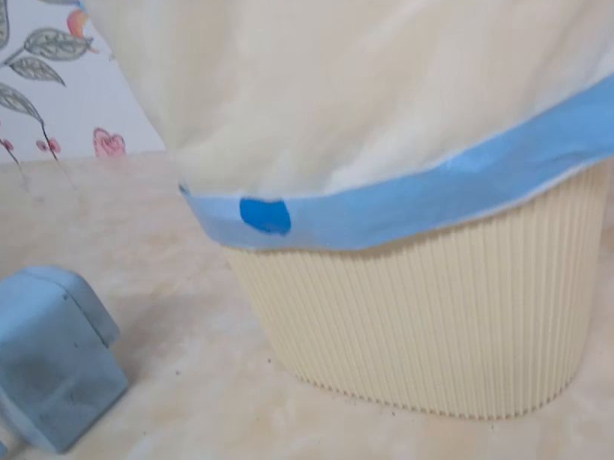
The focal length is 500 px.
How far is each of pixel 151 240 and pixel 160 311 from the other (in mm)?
116

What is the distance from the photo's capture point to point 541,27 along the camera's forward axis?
133mm

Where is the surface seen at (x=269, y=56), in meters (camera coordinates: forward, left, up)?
(0.170, 0.010, 0.052)

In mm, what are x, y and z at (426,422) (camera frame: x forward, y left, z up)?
(255, -64, -95)

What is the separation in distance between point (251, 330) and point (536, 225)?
23.1cm

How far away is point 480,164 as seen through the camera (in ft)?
0.52

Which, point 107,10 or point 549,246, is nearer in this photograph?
point 549,246

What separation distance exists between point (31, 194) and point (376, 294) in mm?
568

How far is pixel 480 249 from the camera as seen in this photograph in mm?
184

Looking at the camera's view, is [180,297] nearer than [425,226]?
No

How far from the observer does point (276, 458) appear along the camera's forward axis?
0.27 m

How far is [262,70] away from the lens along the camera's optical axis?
0.17 m

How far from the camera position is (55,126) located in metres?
0.73

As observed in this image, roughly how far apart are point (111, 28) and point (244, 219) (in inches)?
3.12

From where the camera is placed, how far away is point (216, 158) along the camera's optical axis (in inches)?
8.58

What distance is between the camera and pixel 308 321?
0.26 m

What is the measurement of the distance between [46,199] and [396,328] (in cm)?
53.5

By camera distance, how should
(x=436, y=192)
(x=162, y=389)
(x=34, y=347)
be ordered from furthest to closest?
(x=162, y=389)
(x=34, y=347)
(x=436, y=192)

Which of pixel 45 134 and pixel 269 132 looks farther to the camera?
pixel 45 134

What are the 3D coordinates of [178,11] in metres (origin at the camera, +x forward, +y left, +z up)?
(0.182, 0.039, 0.067)

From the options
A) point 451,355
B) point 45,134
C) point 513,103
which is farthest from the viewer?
point 45,134

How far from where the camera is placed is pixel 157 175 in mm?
635

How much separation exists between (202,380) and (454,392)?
0.539 ft
